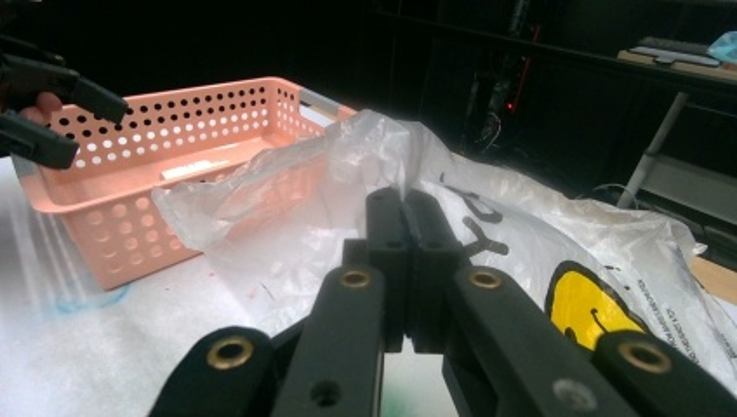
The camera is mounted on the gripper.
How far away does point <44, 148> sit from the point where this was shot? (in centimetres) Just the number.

23.5

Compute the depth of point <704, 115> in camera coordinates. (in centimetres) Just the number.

124.1

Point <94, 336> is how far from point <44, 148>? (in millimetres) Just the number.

127

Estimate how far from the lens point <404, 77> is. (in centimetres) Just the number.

160.8

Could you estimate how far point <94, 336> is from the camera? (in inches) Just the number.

10.0

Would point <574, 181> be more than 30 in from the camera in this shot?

yep

